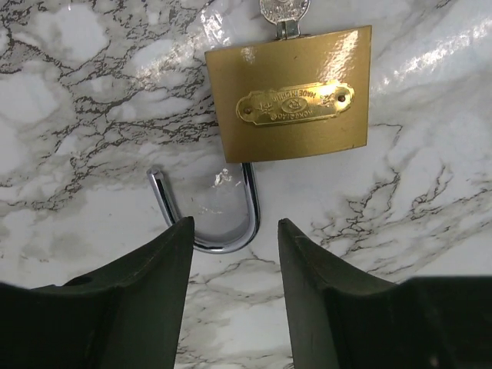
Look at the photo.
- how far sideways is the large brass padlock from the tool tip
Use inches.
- In the left-right direction, the large brass padlock is displaced from the claw by 0.9 inches to the right.
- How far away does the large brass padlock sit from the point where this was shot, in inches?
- The large brass padlock has a depth from the camera of 4.9 inches.
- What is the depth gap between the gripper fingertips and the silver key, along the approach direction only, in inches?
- For the fingertips to be even with the silver key, the arm must advance 1.9 inches.
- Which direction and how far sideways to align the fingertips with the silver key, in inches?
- Lining my fingers up with the silver key takes a sideways move of 0.8 inches to the right.
